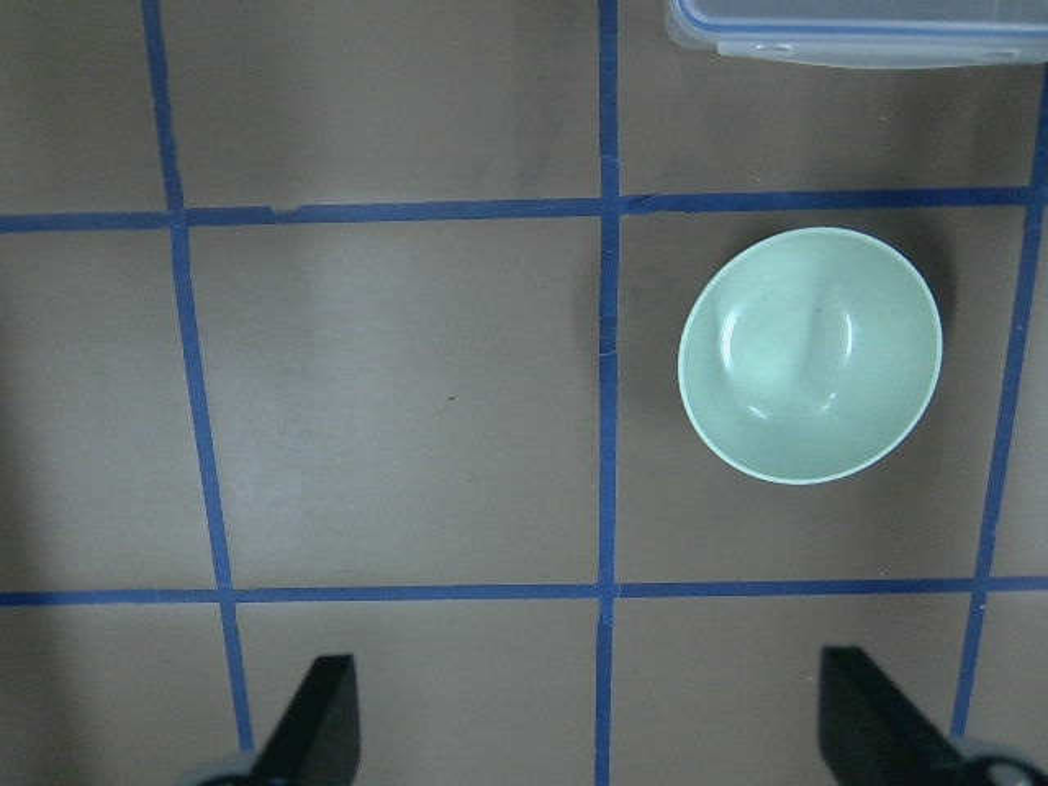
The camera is 440 mm above the table.
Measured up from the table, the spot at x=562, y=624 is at 0 mm.
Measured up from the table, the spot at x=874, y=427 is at 40 mm.
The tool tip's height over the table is 300 mm.
